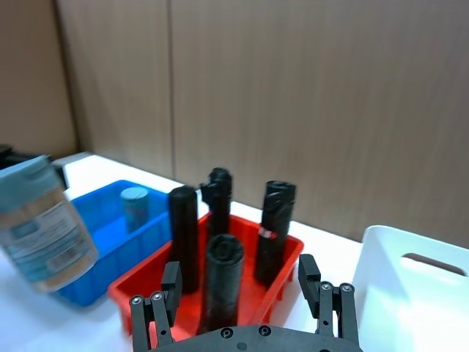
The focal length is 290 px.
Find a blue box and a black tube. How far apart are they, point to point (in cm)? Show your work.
Blue box: at (122, 249), depth ≈ 43.1 cm
Black tube: at (279, 199), depth ≈ 40.8 cm
Gap across the image ≈ 24.3 cm
Depth gap = 43.1 - 40.8 = 2.3 cm
Straight-line distance = √(gap across the image² + depth gap²) = √(24.3² + 2.3²) = 24.4 cm
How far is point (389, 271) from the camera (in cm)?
43.9
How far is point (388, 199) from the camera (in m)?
0.530
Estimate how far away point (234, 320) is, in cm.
30.7
